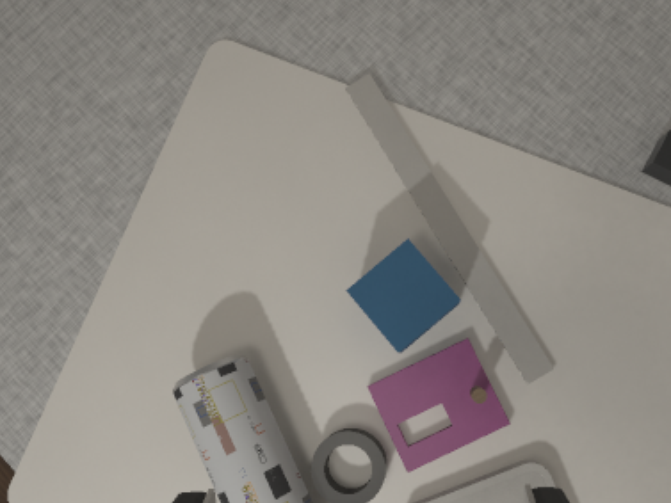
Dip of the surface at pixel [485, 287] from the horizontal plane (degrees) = 0
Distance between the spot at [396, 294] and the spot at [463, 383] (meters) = 0.08
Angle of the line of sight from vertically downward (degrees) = 12
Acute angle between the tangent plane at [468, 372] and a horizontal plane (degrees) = 0
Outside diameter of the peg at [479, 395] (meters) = 0.01
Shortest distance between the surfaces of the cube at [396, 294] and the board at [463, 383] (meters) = 0.01
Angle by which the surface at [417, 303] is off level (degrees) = 0
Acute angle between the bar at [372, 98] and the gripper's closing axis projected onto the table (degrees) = 61
